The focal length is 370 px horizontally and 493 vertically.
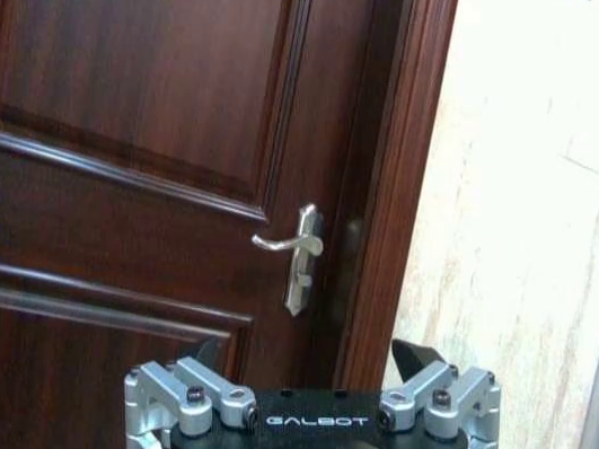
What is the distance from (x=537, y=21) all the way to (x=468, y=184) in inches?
9.95

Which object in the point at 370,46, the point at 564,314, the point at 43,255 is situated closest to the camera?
the point at 43,255

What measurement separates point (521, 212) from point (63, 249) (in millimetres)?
798

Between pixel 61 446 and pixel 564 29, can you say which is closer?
pixel 61 446

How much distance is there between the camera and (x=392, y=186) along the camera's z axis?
1.919 feet

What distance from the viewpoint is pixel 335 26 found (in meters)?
0.648

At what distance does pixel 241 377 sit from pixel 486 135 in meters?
0.546

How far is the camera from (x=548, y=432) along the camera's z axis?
0.774 metres

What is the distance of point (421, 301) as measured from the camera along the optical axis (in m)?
0.646

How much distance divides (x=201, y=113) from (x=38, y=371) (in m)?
0.411

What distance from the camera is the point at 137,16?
558mm

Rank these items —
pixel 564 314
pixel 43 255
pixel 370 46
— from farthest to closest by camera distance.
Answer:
pixel 564 314
pixel 370 46
pixel 43 255

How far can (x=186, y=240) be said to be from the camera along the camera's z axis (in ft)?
2.036

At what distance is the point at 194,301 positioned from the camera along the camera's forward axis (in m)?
0.636

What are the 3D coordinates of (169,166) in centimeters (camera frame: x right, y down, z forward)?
(-21.5, -7.3, 59.9)

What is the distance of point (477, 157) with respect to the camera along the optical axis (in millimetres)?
653

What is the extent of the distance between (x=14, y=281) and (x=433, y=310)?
689 millimetres

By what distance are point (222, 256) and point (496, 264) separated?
1.644ft

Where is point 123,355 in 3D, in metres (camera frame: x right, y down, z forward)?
(-0.300, 0.167, 0.614)

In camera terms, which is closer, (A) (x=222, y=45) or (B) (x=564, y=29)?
(A) (x=222, y=45)

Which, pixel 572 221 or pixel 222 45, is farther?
pixel 572 221

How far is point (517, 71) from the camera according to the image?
0.664 m

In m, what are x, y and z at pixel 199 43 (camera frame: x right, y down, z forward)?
(-0.163, -0.221, 0.589)
